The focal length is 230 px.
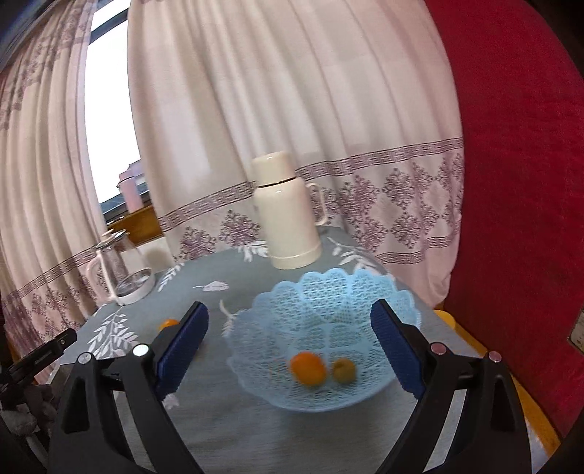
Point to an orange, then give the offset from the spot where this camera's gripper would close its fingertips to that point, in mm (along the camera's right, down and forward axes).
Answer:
(307,367), offset (16, 91, 70)

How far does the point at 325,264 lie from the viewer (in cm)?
45.4

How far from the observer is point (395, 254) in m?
0.824

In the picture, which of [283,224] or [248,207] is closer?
[283,224]

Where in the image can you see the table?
[234, 430]

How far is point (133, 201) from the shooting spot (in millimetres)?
669

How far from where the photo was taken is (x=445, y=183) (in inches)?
28.93

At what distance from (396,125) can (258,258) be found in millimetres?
634

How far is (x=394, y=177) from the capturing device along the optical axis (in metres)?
0.704

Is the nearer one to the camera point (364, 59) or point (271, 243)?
point (271, 243)

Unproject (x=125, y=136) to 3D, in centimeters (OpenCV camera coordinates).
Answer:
(-70.2, -44.3, 68.9)

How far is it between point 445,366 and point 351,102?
792 millimetres

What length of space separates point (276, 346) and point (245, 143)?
590 millimetres

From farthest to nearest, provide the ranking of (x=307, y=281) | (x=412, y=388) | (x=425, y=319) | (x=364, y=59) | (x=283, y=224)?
(x=364, y=59) → (x=283, y=224) → (x=307, y=281) → (x=425, y=319) → (x=412, y=388)

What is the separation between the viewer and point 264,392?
17.6 centimetres

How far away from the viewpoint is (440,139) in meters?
0.685

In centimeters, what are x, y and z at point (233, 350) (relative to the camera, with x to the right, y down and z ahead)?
(-6.4, 12.4, 22.5)

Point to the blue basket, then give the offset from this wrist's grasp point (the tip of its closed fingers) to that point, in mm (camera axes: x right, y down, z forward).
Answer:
(329, 292), offset (56, 40, 193)

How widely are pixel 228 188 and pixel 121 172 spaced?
17.34 inches

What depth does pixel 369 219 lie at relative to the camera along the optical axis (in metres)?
0.792
